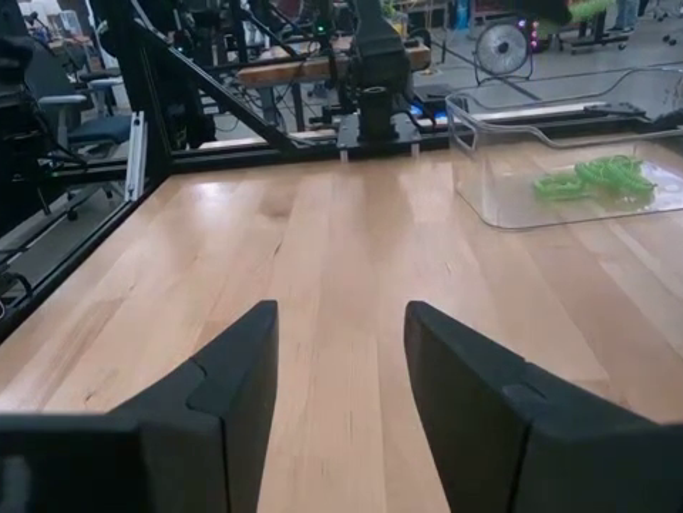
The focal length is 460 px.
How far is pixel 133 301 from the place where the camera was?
0.426 m

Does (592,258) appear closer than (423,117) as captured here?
Yes

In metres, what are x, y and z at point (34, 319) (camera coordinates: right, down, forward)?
(-0.293, 0.061, 0.413)

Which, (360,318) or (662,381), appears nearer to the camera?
(662,381)

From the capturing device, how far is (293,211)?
0.584 m

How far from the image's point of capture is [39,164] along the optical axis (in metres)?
0.795

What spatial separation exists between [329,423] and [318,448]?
0.019 meters

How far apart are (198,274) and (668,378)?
0.386m

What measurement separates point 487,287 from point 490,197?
189 mm

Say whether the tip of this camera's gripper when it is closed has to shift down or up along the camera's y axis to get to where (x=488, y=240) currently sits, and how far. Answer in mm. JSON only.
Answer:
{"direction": "up", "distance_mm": 35}

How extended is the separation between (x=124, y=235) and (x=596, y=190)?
563 millimetres

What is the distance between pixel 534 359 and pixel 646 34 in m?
6.113

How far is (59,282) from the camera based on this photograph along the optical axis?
1.564ft

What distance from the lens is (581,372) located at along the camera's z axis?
1.010 feet

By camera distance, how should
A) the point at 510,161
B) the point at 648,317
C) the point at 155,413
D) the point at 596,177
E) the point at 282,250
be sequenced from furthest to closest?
1. the point at 510,161
2. the point at 596,177
3. the point at 282,250
4. the point at 648,317
5. the point at 155,413

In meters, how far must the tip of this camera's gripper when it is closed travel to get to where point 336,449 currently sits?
0.183

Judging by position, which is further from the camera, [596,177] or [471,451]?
[596,177]

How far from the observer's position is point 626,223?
478 mm

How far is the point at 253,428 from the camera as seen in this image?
78 millimetres

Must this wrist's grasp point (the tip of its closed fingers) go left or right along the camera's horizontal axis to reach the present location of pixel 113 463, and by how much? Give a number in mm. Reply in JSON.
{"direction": "left", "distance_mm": 18}

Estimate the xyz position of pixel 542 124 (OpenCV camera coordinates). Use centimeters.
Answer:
(30.9, -20.4, 74.5)

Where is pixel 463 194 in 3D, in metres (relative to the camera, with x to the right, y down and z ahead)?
(0.146, -0.075, 0.579)

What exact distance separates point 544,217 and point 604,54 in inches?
214.94

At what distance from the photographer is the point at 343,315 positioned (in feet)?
1.252

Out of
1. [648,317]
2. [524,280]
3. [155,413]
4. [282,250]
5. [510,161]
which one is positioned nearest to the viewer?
[155,413]

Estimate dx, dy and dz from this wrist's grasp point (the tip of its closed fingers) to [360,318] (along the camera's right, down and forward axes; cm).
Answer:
(1.4, 3.1, 26.7)

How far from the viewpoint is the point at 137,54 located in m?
0.687
